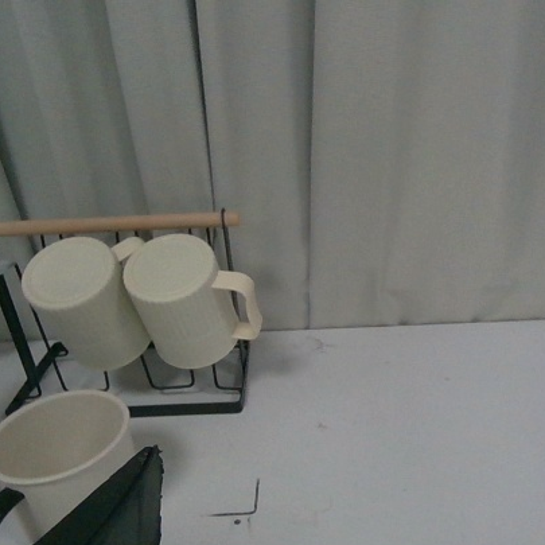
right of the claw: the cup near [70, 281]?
Nope
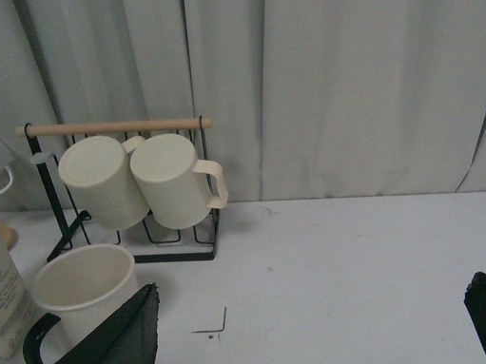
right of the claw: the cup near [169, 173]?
Nope
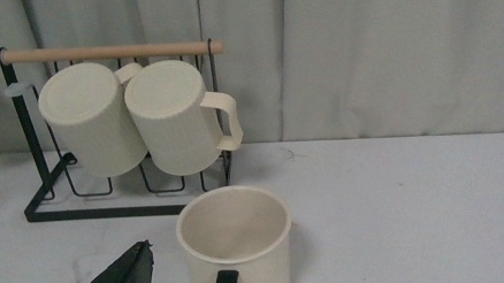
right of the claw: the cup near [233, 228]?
Nope
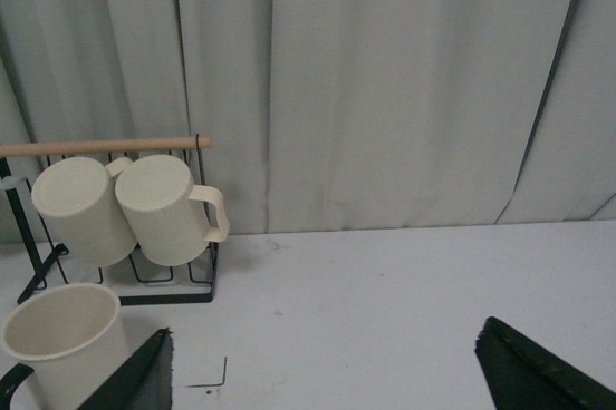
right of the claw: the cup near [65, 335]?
Nope
